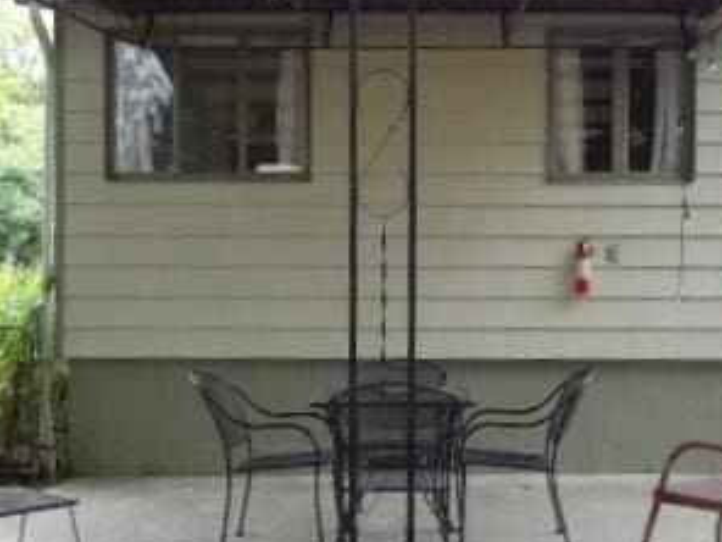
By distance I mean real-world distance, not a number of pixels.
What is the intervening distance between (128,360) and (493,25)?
2.95 metres

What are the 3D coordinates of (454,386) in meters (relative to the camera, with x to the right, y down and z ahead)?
(0.54, 0.67, 6.49)

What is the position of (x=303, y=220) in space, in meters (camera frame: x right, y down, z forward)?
(-0.34, -0.29, 6.78)

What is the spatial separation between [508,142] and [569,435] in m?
1.79

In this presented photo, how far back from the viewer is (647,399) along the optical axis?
6689 millimetres

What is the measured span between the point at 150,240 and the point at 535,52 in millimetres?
2551

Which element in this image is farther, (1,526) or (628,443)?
(628,443)

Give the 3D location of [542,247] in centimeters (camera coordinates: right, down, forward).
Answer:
(109, -14, 672)

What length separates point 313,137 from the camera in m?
6.82

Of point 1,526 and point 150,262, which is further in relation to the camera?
point 150,262

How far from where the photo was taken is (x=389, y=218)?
6.72 m

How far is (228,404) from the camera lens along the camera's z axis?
550 cm

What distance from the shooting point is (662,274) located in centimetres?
668

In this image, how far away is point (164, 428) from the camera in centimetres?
682

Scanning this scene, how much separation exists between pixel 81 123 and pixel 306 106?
4.34ft

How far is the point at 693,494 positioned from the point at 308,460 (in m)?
1.67

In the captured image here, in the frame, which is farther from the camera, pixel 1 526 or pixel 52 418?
pixel 52 418

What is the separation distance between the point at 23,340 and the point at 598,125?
366 centimetres

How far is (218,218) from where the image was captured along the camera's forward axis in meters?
6.80

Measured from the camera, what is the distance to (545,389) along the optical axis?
672 centimetres

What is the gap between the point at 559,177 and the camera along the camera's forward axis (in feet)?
22.1
